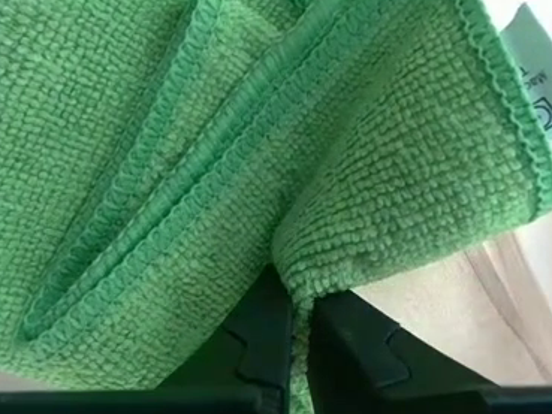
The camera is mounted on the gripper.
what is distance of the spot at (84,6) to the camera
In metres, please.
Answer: 0.090 metres
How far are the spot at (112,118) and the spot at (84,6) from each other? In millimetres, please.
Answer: 21 millimetres
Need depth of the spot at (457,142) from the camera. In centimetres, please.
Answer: 8.3 centimetres
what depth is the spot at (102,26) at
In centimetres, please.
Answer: 9.2 centimetres
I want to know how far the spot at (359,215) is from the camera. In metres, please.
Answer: 0.088 metres
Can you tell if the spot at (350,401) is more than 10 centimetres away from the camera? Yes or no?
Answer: no
